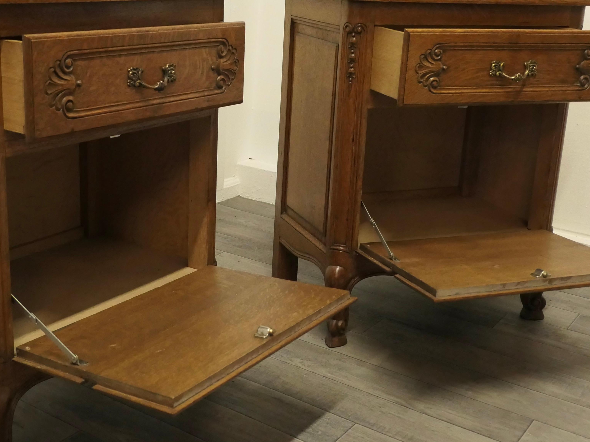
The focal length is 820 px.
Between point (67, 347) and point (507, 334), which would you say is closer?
point (67, 347)

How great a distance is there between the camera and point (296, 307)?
1.48 m

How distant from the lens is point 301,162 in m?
2.06

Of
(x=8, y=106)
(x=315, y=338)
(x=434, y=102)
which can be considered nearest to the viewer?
(x=8, y=106)

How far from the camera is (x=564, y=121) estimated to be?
2043 millimetres

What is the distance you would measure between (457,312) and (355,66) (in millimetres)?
800

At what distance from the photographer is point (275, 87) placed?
3038 millimetres

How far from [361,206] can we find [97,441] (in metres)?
0.83

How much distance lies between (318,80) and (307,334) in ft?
2.08

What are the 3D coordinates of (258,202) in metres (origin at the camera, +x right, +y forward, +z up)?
(-0.14, 3.13, 0.07)

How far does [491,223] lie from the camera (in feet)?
7.08

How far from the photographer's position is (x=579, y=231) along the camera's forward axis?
258 centimetres

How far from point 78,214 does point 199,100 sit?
1.84ft

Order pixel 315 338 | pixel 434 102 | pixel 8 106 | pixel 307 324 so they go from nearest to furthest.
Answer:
pixel 8 106, pixel 307 324, pixel 434 102, pixel 315 338

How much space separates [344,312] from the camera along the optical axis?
6.61 ft

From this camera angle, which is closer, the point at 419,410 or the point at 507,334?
the point at 419,410

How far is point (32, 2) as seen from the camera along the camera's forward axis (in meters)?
1.19

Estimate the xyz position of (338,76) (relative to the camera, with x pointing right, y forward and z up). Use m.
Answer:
(0.10, 1.81, 0.32)

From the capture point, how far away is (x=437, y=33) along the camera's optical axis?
1.67 metres

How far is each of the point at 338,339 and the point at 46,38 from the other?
1082 mm

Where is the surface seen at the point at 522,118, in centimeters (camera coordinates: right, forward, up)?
(59, 217, 27)

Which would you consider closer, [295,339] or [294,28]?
[295,339]

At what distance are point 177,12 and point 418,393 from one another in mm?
946
